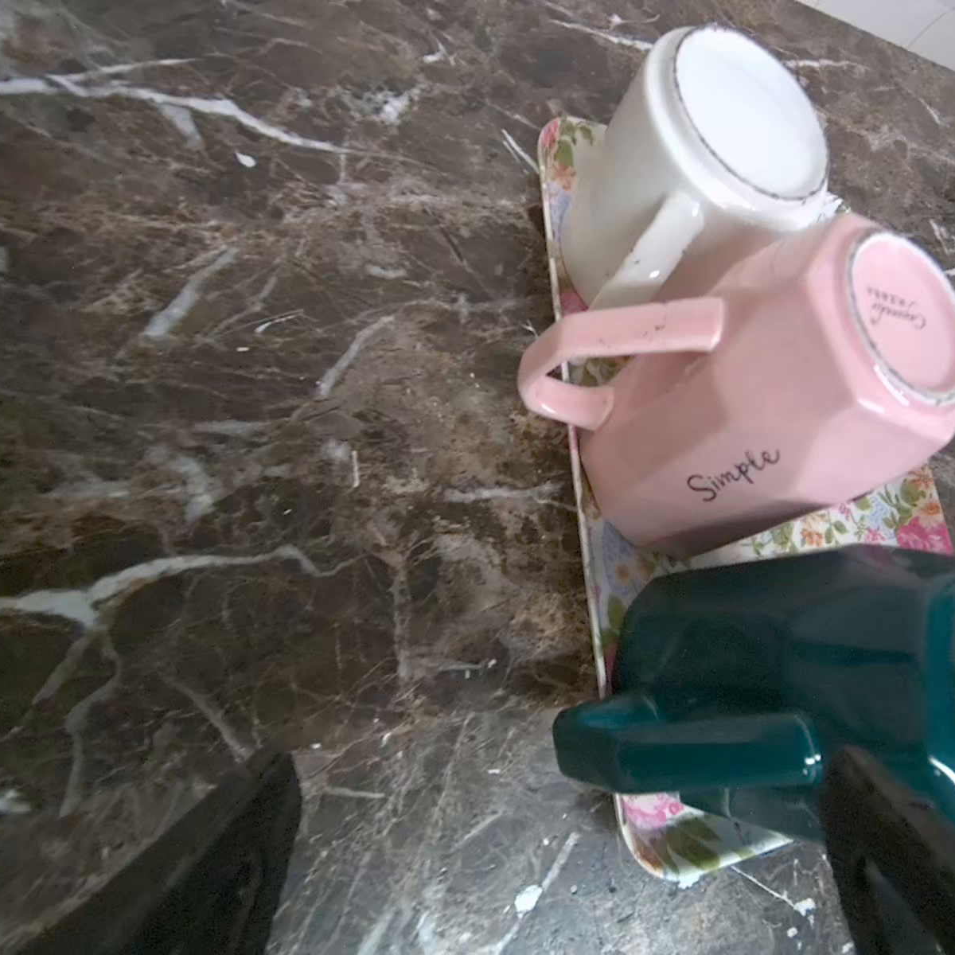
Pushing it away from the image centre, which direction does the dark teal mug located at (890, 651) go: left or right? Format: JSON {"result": "right"}
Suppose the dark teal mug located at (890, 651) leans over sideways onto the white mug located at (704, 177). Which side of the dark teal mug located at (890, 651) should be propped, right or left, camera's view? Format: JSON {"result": "left"}
